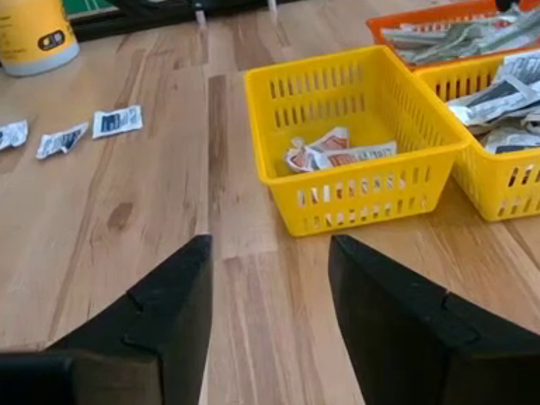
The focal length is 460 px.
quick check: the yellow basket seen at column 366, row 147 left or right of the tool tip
right
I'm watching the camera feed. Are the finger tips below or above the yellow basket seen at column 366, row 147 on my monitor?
below
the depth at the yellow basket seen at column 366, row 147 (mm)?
333 mm
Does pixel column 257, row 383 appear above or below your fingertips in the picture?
below
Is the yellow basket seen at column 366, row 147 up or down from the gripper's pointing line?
down
